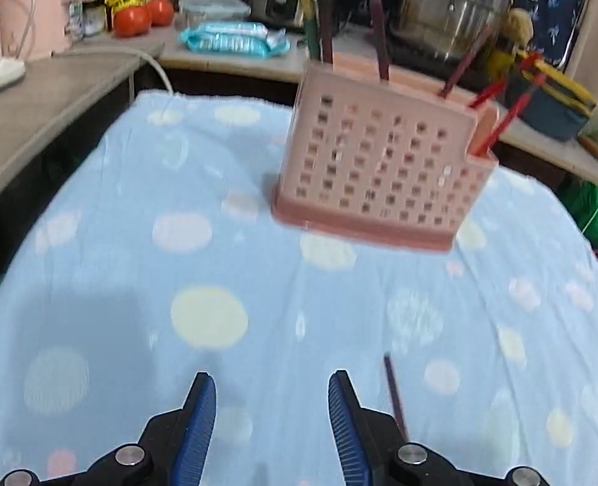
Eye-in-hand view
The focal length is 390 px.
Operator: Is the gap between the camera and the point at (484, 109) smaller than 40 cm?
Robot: Yes
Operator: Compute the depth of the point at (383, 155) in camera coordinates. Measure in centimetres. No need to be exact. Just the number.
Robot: 30
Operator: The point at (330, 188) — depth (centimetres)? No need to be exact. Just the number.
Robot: 32
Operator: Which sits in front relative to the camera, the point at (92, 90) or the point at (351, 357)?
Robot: point at (351, 357)
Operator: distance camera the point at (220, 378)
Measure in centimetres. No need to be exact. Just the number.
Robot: 23
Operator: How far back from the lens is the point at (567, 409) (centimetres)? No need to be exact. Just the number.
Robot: 26
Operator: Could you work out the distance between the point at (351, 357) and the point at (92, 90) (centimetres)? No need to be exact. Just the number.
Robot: 42
